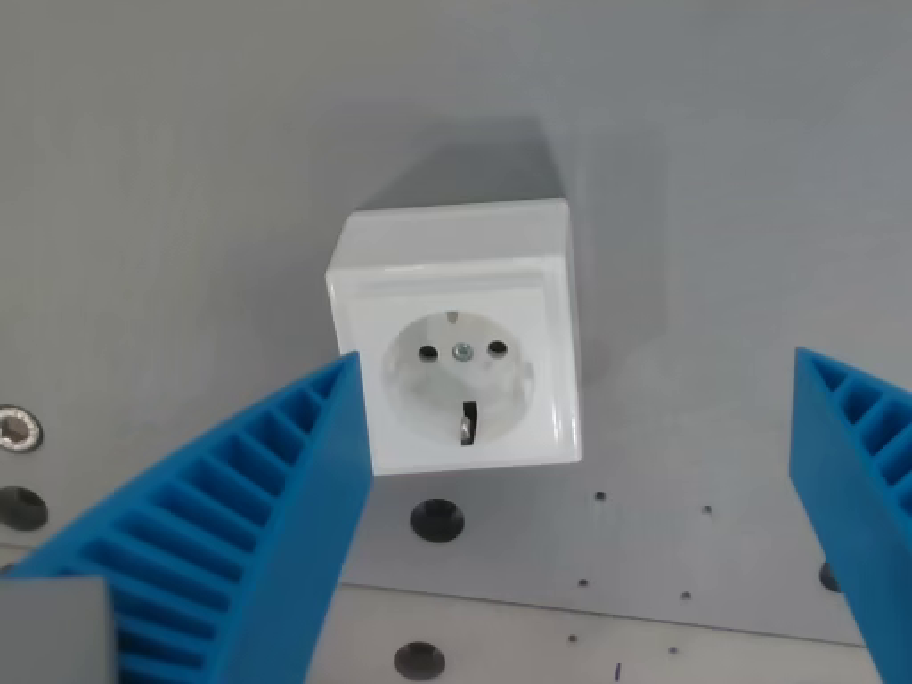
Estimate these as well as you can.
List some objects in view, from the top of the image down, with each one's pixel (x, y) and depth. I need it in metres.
white power socket: [460, 321], 0.283 m
metal screw: [20, 431], 0.341 m

